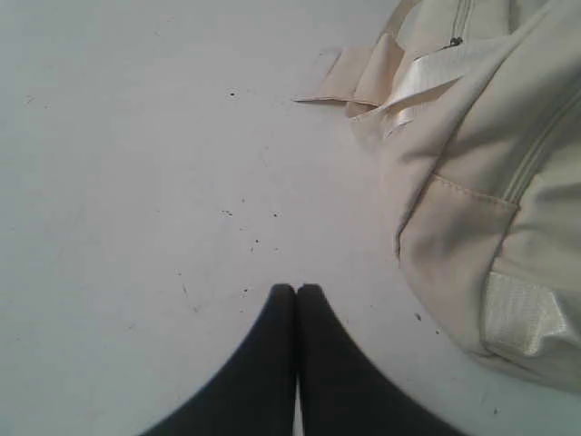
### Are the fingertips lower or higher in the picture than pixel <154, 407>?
In the picture, the fingertips appear higher than pixel <154, 407>.

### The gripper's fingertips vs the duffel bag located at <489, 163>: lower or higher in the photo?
The gripper's fingertips are lower in the photo.

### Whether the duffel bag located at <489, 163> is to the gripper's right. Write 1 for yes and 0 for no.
1

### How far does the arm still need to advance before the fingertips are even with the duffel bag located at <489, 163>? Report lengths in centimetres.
10.2 centimetres ahead.

